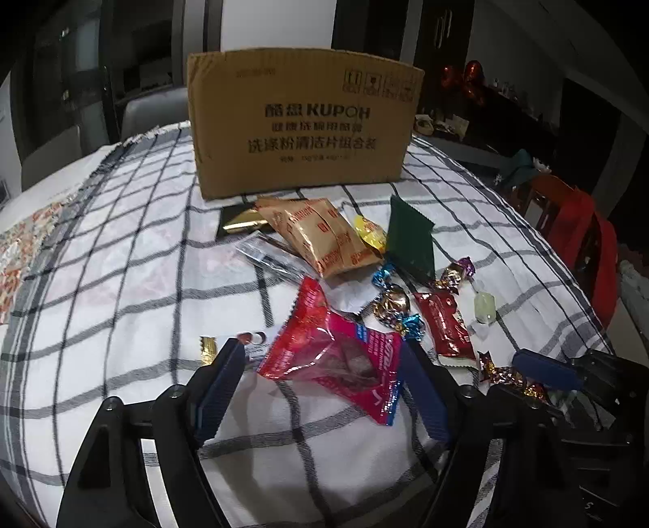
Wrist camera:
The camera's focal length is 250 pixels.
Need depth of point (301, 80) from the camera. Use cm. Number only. 16.6
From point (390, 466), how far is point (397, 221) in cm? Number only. 17.4
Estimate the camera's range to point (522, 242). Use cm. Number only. 24.8
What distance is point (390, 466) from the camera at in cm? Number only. 9.6
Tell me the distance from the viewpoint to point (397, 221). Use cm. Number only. 19.5
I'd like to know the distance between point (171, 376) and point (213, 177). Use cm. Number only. 18.2
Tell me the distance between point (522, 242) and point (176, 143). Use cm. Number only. 60.3
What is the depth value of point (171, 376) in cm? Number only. 11.6
